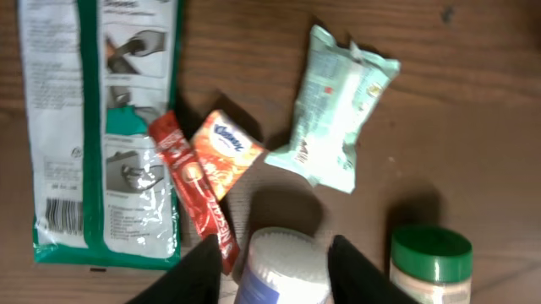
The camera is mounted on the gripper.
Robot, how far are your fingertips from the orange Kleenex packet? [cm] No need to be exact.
14cm
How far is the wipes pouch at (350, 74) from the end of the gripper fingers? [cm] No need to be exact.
17cm
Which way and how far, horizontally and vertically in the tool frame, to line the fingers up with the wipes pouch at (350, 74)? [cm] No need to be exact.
6cm right, 3cm up
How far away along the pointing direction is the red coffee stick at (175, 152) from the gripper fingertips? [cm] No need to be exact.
12cm
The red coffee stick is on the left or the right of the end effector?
left
